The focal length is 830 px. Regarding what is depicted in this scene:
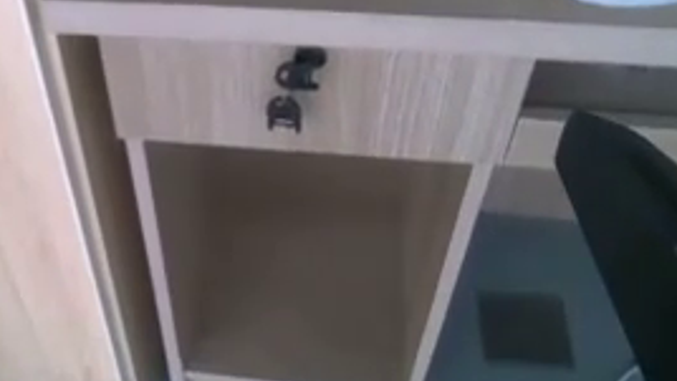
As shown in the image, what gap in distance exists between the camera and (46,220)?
0.633 m

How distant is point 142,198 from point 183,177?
0.399ft

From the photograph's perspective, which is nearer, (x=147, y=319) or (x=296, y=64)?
(x=296, y=64)

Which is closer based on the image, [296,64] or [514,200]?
[296,64]

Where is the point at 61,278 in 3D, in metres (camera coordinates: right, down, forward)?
(-0.239, 0.078, 0.695)

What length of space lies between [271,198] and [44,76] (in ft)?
1.732

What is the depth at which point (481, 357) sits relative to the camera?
41.61 inches

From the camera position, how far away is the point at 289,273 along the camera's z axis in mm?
979

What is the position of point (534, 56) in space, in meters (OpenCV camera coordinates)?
(0.110, -0.077, 0.510)

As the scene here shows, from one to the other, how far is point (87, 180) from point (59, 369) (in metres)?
0.298

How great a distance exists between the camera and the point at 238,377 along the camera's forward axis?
0.899 meters

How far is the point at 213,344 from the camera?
915mm

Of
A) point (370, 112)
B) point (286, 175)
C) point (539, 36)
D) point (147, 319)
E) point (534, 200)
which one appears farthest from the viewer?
point (534, 200)

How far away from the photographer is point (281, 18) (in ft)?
1.608

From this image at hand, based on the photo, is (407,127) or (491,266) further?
(491,266)

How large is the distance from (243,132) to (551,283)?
66.2cm

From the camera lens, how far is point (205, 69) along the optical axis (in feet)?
1.740

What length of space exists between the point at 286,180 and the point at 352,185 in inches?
3.19

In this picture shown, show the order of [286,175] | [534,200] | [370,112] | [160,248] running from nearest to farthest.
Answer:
[370,112], [160,248], [286,175], [534,200]

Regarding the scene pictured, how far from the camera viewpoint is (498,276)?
1125 mm

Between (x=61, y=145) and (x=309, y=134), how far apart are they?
176mm

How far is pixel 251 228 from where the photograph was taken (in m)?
1.006

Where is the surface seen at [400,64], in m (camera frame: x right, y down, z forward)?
(0.036, -0.077, 0.529)
